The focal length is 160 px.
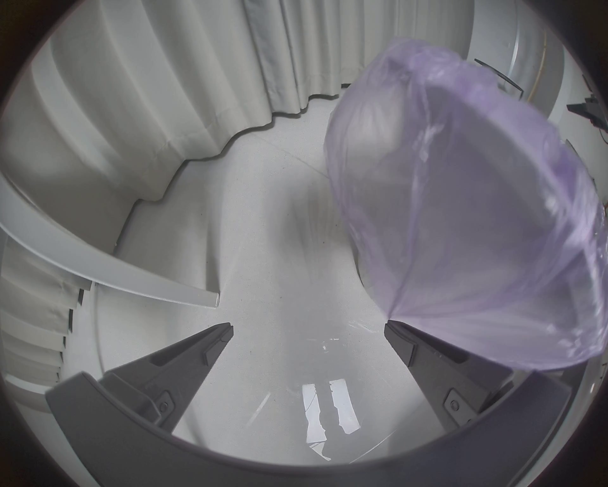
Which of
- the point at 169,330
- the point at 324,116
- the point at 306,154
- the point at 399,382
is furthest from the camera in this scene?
the point at 324,116

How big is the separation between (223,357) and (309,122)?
624 mm

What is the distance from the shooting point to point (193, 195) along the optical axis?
14.18 inches

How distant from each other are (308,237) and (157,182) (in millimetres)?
426

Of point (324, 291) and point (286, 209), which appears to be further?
point (286, 209)

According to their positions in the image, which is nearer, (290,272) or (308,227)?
(290,272)

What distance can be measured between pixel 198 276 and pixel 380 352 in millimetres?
329

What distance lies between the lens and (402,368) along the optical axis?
18.1cm

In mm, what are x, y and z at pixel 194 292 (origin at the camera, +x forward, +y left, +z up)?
(193, 150, -66)

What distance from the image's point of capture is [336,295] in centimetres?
23.7

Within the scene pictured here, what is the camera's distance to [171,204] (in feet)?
1.176

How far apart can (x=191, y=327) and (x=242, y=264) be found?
0.491 ft

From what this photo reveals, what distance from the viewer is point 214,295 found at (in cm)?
23.9

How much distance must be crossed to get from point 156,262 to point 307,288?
1.123 feet

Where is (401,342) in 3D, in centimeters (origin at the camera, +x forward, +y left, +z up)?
(6.6, -4.8, -4.8)

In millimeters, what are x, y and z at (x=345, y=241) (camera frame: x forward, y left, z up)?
(272, -70, 4)

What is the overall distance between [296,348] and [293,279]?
4.11 inches

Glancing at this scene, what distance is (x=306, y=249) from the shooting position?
272 millimetres

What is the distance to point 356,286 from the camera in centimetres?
23.9

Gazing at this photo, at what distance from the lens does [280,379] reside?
0.631ft

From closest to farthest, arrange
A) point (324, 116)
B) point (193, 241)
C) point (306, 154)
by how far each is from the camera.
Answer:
point (193, 241) < point (306, 154) < point (324, 116)

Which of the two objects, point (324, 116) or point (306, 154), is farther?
point (324, 116)

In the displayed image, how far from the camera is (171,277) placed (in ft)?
0.899
